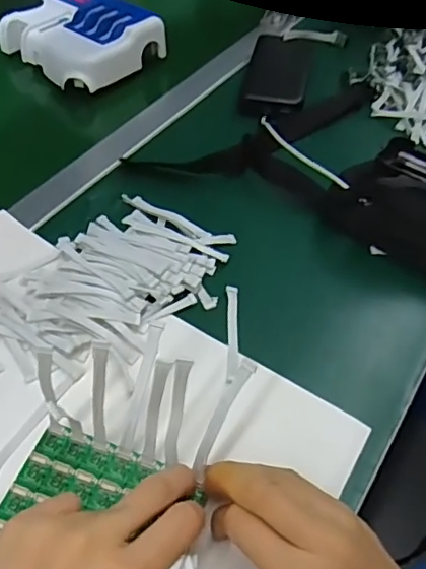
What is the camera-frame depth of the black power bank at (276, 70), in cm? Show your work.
Edge pixels: (276, 36), (258, 115)
True span across the line of sight ≈ 10.0 cm
Span in the image = √((276 − 258)² + (115 − 36)²) = 81 px
Focal length ≈ 560 px
Distance = focal length × true span ÷ span in the image = 560 × 10.0 ÷ 81 = 69.1 cm
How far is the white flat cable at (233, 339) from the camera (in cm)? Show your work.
Edge pixels: (231, 286), (232, 379)
True span across the line of sight ≈ 7.4 cm
Span in the image = √((232 − 231)² + (379 − 286)²) = 93 px
Distance = focal length × true span ÷ span in the image = 560 × 7.4 ÷ 93 = 44.6 cm
